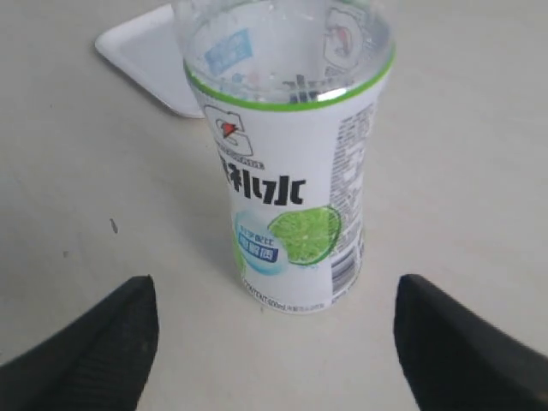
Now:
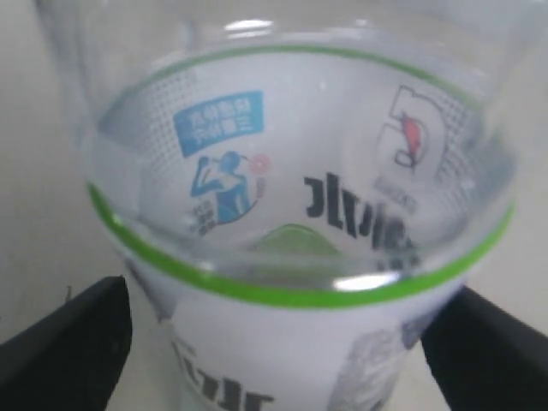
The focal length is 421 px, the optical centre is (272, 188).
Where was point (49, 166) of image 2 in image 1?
[47, 139]
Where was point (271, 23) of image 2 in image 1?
out of view
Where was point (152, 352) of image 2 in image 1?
[194, 243]
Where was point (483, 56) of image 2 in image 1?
out of view
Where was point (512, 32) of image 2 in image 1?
out of view
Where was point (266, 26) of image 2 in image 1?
out of view
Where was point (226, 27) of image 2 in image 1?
out of view
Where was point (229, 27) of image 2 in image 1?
out of view
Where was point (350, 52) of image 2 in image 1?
out of view
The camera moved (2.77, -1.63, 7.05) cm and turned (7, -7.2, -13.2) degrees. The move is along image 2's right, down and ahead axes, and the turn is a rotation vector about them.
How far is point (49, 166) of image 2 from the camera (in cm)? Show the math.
In image 1: (47, 139)
Lens distortion: small
Without the rotation = (47, 139) rotated by (-7, 7.2, 13.2) degrees = (123, 151)
Parallax in x = 123 - 49 = 74 px
Pixels from centre = 123 - 272 = -149 px
Depth = (focal length * move right - pixels from centre * move ahead) / parallax = (421 * 2.77 - (-149) * 7.05) / 74 = (1166.17 - (-1050.45)) / 74 = 2216.62 / 74 = 30.0 cm
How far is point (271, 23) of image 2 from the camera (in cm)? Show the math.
In image 1: out of view, so can't triangulate
Estimated depth ~ 49.1 cm
